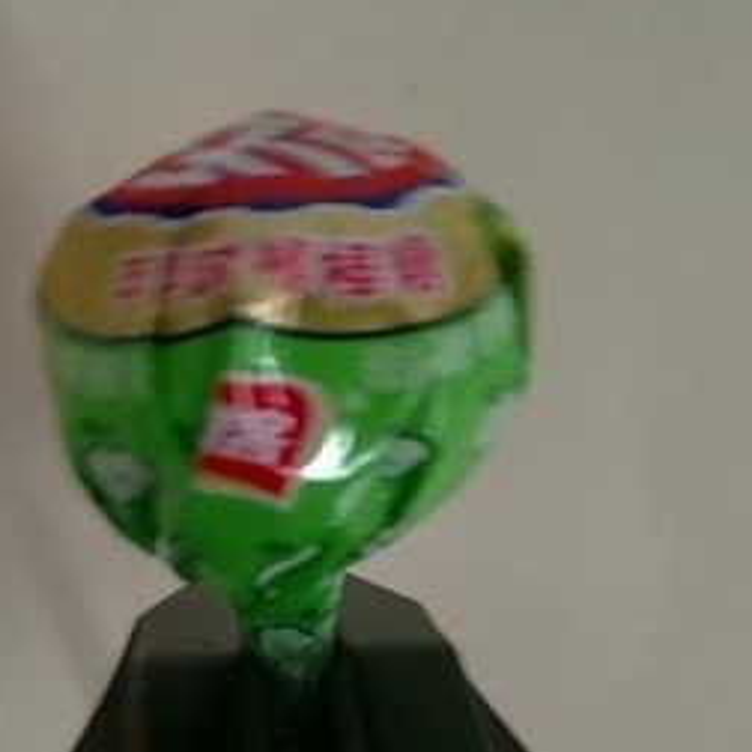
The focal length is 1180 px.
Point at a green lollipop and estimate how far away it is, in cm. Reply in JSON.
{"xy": [282, 380], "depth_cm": 6.8}
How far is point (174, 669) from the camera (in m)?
0.08
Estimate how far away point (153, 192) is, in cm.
7.6
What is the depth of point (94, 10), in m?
0.13
